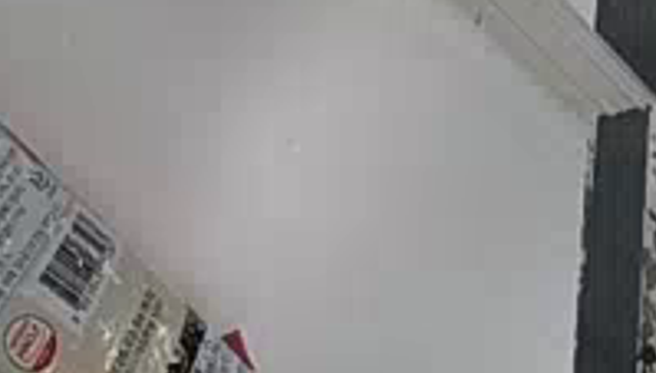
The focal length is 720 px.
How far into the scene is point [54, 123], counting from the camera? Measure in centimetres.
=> 24.7 centimeters
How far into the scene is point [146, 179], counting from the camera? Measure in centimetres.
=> 27.5 centimeters
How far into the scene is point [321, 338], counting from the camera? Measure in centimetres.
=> 33.4 centimeters
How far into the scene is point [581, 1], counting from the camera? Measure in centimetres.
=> 57.9 centimeters
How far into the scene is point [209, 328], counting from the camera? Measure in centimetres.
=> 27.0 centimeters
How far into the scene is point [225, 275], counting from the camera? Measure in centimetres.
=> 29.8 centimeters
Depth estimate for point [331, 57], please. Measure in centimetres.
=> 36.5 centimeters
